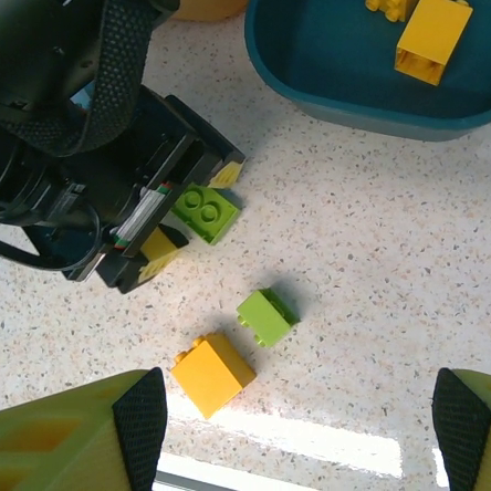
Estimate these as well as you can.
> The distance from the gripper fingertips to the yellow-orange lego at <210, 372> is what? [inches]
7.4 inches
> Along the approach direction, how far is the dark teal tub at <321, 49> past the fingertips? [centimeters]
26.0 centimeters
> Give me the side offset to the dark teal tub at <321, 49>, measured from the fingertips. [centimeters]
1.8 centimeters right
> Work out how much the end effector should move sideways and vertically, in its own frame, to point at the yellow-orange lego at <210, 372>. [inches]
2.1 inches left and 4.9 inches down
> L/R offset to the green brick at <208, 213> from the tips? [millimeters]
60 millimeters left
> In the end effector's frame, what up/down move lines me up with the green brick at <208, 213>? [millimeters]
50 millimeters down
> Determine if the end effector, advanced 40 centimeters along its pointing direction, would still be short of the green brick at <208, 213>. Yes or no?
no
